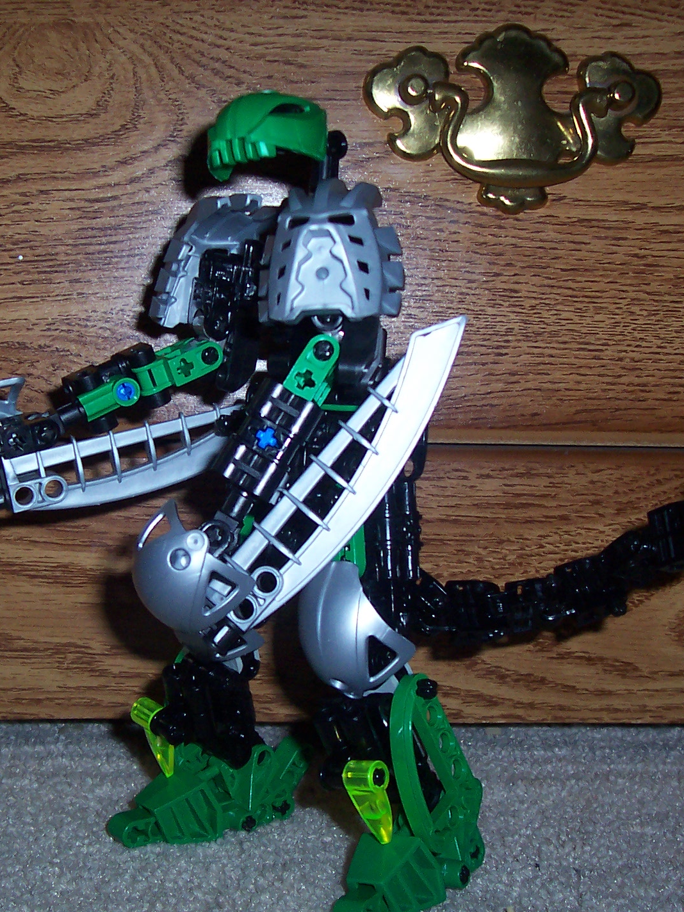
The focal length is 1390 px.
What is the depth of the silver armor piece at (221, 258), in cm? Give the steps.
Edges: (236, 193), (200, 336)
Real size ≈ 4.0 cm
Size in pixels = √((236 − 200)² + (336 − 193)²) = 147 px
Depth = focal length × real size ÷ size in pixels = 1390 × 4.0 ÷ 147 = 37.8 cm
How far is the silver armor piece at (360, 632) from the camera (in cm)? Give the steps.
Edges: (311, 580), (392, 691)
Real size ≈ 3.3 cm
Size in pixels = √((392 − 311)² + (691 − 580)²) = 137 px
Depth = focal length × real size ÷ size in pixels = 1390 × 3.3 ÷ 137 = 33.5 cm
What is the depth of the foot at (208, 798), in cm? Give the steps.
Edges: (108, 820), (293, 807)
Real size ≈ 5.0 cm
Size in pixels = √((293 − 108)² + (820 − 807)²) = 185 px
Depth = focal length × real size ÷ size in pixels = 1390 × 5.0 ÷ 185 = 37.6 cm
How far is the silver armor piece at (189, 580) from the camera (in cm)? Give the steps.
Edges: (140, 534), (256, 650)
Real size ≈ 3.8 cm
Size in pixels = √((256 − 140)² + (650 − 534)²) = 164 px
Depth = focal length × real size ÷ size in pixels = 1390 × 3.8 ÷ 164 = 32.2 cm
